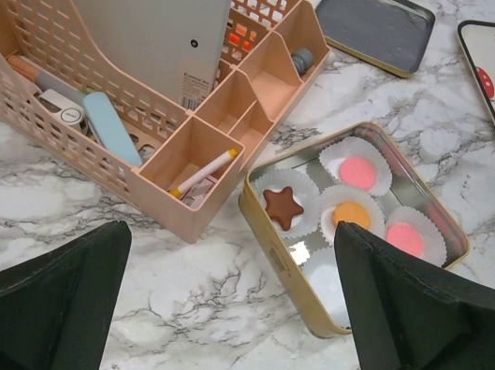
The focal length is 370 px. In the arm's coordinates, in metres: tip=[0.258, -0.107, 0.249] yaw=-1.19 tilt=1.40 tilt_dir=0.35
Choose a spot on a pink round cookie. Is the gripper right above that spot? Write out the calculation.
Pink round cookie: at (403, 235)
Going straight down, the gripper lands at: (200, 326)
Gap right in the picture ≈ 0.223 m
Gap up in the picture ≈ 0.099 m
Picture right, in the arm's axes = (cos(yaw), sin(yaw)) = (cos(-1.19), sin(-1.19)) = (0.372, -0.928)
Picture up, in the arm's axes = (-sin(yaw), cos(yaw)) = (0.928, 0.372)
Move = gap right × picture right + gap up × picture up = 0.223 × (0.372, -0.928) + 0.099 × (0.928, 0.372) = (0.175, -0.170) m
Target = tip + move = (0.258, -0.107) + (0.175, -0.170) = (0.433, -0.277) m
Length of the move = √(0.175² + (-0.170)²) = 0.244 m
Lined up (within 0.02 m)? 0.244 ≥ 0.02, so no
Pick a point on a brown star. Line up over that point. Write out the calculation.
Brown star: at (283, 207)
Going straight down, the gripper lands at: (200, 326)
Gap right in the picture ≈ 0.083 m
Gap up in the picture ≈ 0.123 m
Picture right, in the arm's axes = (cos(yaw), sin(yaw)) = (cos(-1.19), sin(-1.19)) = (0.372, -0.928)
Picture up, in the arm's axes = (-sin(yaw), cos(yaw)) = (0.928, 0.372)
Move = gap right × picture right + gap up × picture up = 0.083 × (0.372, -0.928) + 0.123 × (0.928, 0.372) = (0.145, -0.031) m
Target = tip + move = (0.258, -0.107) + (0.145, -0.031) = (0.403, -0.138) m
Length of the move = √(0.145² + (-0.031)²) = 0.148 m
Lined up before the move (within 0.02 m)? 0.148 ≥ 0.02, so no
